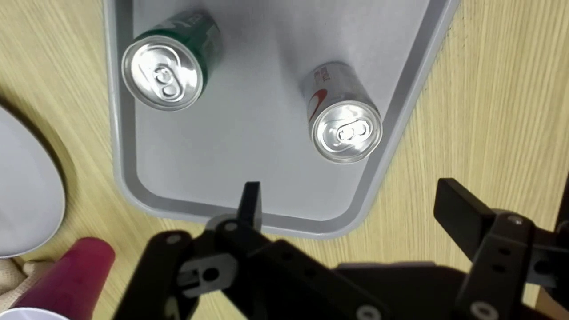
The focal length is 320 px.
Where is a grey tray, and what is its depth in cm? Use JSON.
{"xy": [190, 152], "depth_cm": 37.5}
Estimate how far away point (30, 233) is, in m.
0.423
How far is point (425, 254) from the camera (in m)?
0.470
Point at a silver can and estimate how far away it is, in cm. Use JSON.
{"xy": [344, 118], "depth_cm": 24.4}
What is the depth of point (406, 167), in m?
0.393
